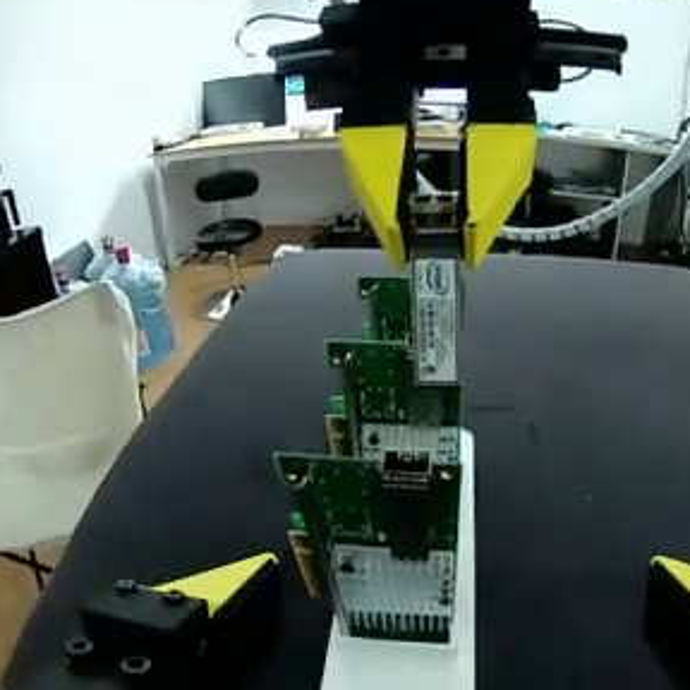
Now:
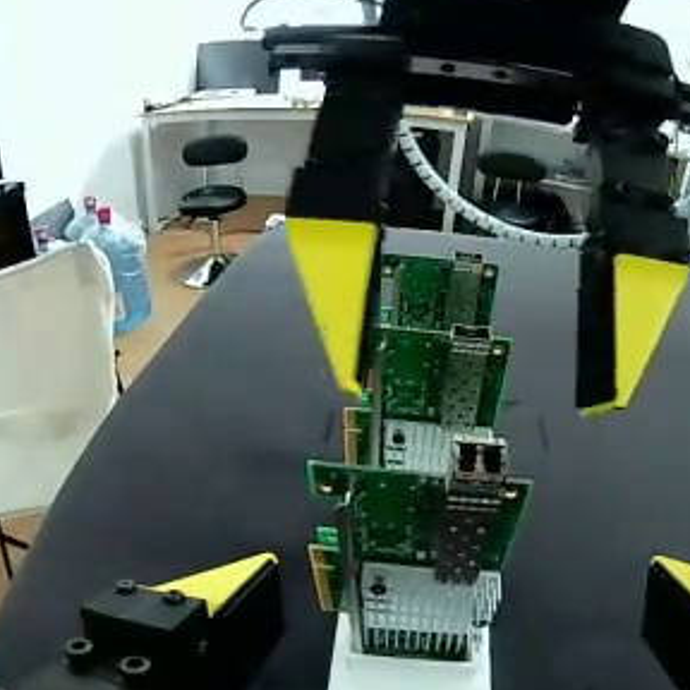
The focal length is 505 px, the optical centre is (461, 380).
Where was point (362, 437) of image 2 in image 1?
[345, 441]
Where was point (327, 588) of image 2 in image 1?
[311, 573]
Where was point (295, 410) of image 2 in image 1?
[303, 427]
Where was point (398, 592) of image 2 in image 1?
[368, 573]
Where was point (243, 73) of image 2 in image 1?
[251, 107]
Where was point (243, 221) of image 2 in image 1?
[259, 252]
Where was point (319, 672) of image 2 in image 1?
[315, 661]
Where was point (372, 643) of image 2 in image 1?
[359, 625]
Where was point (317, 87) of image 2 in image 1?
[325, 117]
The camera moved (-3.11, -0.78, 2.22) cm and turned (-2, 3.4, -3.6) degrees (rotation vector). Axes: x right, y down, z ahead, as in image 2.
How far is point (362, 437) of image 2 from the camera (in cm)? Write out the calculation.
Match in image 1: (345, 441)
Lens distortion: small
With the camera's turn undone = (345, 441) rotated by (2, -3.4, 3.6) degrees = (310, 416)
Shift in x = 310 - 362 = -52 px
Pixels from centre = 310 - 461 = -151 px
Depth = (focal length * move right - pixels from centre * move ahead) / shift = (505 * (-3.11) - (-151) * 2.22) / (-52) = (-1570.55 - (-335.22)) / (-52) = -1235.33 / (-52) = 23.8 cm
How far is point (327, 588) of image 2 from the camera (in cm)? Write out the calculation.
Match in image 1: (311, 573)
Lens distortion: too large to triangulate
Estimated depth ≈ 17.8 cm
